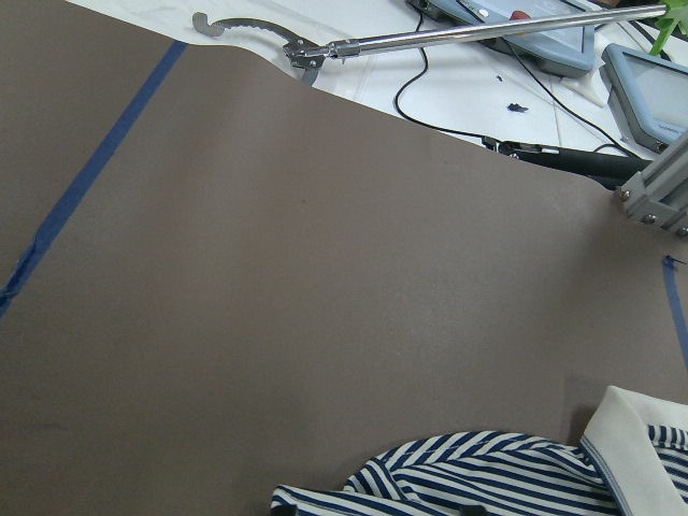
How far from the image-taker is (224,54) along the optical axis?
0.38 metres

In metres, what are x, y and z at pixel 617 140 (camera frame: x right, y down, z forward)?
(0.370, -0.164, 0.677)

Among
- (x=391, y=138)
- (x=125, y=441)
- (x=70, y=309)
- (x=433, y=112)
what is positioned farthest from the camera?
(x=433, y=112)

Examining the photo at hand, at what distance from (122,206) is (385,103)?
1.244 feet

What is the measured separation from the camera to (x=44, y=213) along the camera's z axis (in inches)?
10.43

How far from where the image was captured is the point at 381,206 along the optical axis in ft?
1.10

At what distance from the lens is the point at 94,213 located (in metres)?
0.27

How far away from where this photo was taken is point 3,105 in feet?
0.97

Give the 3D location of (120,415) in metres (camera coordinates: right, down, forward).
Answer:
(-0.098, 0.068, 0.220)

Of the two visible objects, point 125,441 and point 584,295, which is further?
point 584,295

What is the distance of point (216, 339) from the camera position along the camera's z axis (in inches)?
9.93

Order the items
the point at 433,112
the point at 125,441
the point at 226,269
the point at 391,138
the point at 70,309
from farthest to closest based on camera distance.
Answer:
the point at 433,112 > the point at 391,138 > the point at 226,269 > the point at 70,309 > the point at 125,441

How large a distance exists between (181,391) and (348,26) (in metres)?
0.56

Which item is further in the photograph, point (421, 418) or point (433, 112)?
point (433, 112)

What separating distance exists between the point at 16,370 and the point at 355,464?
0.16 m

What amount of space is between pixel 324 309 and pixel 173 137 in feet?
0.49

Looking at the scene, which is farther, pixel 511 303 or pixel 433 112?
pixel 433 112

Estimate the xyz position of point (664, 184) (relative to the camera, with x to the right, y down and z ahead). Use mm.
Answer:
(238, -57, 370)

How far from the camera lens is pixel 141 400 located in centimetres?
22.6

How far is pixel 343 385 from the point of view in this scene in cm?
25.7

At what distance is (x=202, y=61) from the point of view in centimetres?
36.9

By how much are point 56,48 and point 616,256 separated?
424mm

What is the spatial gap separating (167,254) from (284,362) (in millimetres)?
88
